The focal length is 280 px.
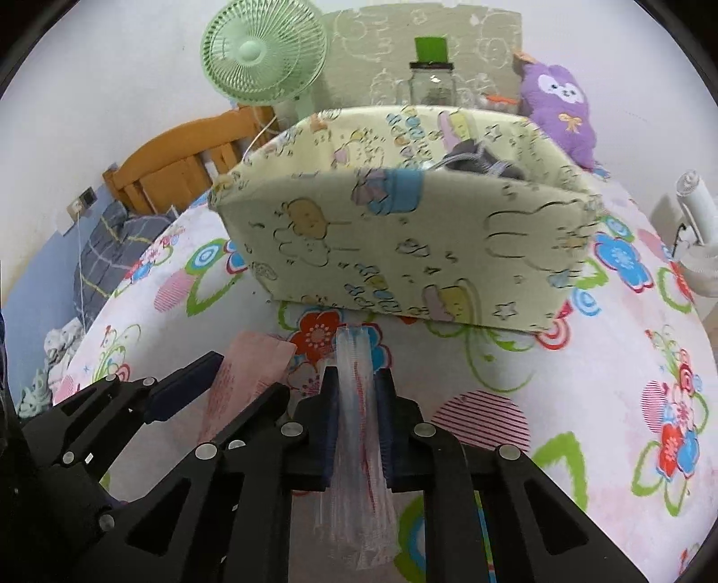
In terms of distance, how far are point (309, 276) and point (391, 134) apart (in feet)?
0.501

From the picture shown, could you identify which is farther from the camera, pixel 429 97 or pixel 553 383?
pixel 429 97

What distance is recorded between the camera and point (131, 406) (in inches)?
3.60

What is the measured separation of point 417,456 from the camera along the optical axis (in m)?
0.070

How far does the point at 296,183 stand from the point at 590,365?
19.7cm

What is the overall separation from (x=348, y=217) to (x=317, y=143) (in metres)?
0.150

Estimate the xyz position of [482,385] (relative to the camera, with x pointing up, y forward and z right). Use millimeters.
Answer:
(-43, 138, 69)

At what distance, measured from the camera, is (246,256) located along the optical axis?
0.513 feet

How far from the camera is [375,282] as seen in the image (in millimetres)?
148

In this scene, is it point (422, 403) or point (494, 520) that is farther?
point (422, 403)

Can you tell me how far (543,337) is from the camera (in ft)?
0.481

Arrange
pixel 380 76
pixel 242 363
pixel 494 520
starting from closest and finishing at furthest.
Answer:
1. pixel 494 520
2. pixel 242 363
3. pixel 380 76

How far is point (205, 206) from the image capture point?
35.9 cm

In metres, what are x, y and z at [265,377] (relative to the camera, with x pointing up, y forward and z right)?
(-0.036, 0.133, -0.047)

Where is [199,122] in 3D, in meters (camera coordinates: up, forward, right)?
(0.504, 0.537, -0.430)

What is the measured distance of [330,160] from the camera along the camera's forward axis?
0.234 meters

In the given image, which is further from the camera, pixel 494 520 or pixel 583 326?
pixel 583 326

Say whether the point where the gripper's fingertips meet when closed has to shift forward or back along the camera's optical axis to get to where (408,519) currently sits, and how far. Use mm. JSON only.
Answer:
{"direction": "back", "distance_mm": 29}

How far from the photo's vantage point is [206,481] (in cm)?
5.2

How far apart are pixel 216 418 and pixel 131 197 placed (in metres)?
1.261

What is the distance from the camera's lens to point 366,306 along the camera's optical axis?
167 millimetres

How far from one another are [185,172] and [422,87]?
0.757m

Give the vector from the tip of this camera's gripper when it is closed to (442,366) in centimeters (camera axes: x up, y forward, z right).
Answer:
(0.3, 2.0, 4.7)

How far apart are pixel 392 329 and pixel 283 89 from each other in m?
0.404

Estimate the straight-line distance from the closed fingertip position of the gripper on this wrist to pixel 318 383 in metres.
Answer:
0.036

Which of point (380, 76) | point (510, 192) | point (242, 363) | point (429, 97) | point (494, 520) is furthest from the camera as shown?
point (380, 76)

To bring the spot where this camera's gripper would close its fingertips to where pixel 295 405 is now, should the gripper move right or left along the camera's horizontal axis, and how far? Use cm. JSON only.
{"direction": "left", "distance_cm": 3.6}
